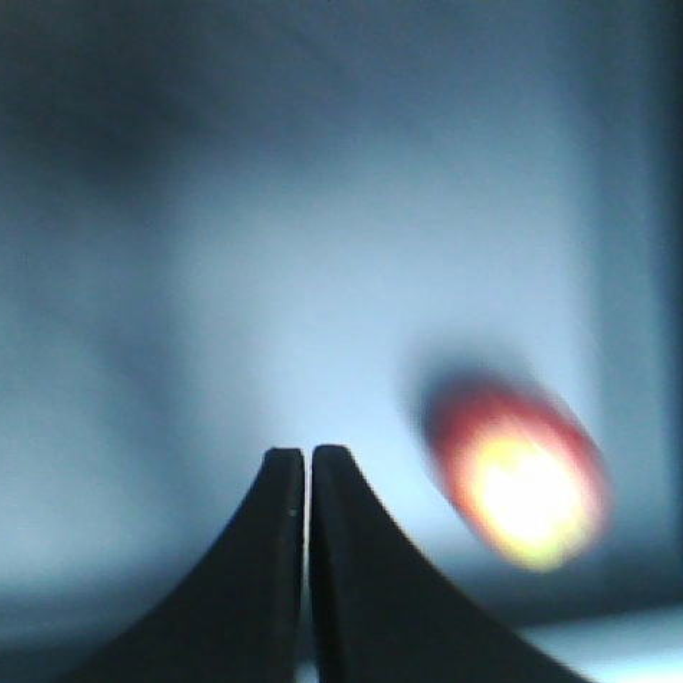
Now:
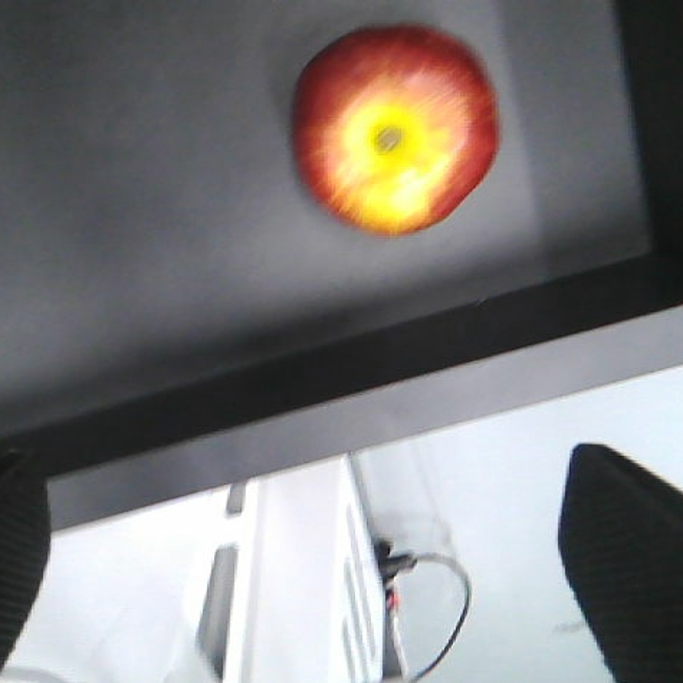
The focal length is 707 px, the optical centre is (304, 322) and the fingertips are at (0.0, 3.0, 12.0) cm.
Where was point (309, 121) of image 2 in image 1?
[455, 440]
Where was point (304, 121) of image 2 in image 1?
[448, 438]
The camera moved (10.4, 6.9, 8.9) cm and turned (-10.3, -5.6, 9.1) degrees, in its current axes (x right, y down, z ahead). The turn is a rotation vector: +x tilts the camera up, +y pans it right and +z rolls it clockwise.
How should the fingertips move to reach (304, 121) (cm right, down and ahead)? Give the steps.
Match in image 1: (448, 438)
Lens distortion: small
Without the rotation = (448, 438) rotated by (10.3, 5.6, -9.1) degrees = (526, 282)
Parallax in x = 526 - 304 = 222 px
Pixels from centre = 526 - 304 = 222 px
Depth = (focal length · move right - pixels from centre · move ahead) / parallax = (707 · 10.4 - 222 · 8.9) / 222 = (7352.8 - 1975.8) / 222 = 5377 / 222 = 24.2 cm
Right of the camera = (x - centre x) · depth / focal length = (304 - 304) · 24.2 / 707 = 0.0 cm
Down from the camera = (y - centre y) · depth / focal length = (121 - 322) · 24.2 / 707 = -6.9 cm
Offset = (right, down, depth) - fingertips = (0.0, -6.9, 24.2) - (0.0, 3.0, 12.0) = (0.0, -9.9, 12.2) cm
Would closing now pinch that exact spot? no
